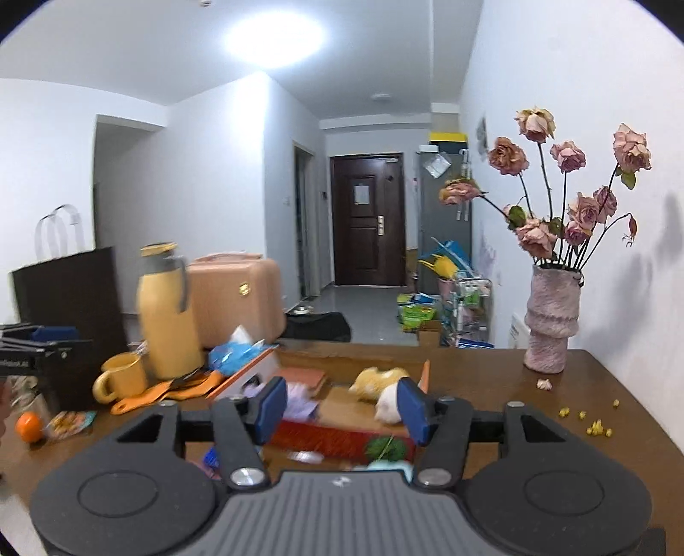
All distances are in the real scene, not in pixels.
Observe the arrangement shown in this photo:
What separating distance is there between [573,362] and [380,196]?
4.444 meters

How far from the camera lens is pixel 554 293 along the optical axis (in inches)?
21.88

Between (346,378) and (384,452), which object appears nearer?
(384,452)

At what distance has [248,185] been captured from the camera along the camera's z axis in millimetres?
2809

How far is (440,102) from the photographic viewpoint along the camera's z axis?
309.2 centimetres

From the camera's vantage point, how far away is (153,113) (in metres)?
2.632

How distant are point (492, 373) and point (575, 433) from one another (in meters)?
0.261

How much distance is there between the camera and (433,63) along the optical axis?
213.9cm

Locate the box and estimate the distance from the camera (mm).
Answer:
(342, 441), 400 mm

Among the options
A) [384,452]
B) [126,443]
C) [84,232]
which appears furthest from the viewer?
[84,232]

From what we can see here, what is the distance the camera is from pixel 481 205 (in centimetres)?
237.9

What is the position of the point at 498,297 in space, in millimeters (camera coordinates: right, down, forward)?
(1002, -73, 1888)

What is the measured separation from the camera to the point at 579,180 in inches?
28.02

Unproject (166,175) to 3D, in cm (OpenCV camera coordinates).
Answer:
(-199.9, -150.0, 296.4)

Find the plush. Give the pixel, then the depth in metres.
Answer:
[379,381], 0.548 metres

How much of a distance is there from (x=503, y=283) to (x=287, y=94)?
314.4cm

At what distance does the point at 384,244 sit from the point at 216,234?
8.799 feet

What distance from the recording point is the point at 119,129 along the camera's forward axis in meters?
2.930

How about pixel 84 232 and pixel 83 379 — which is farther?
pixel 84 232
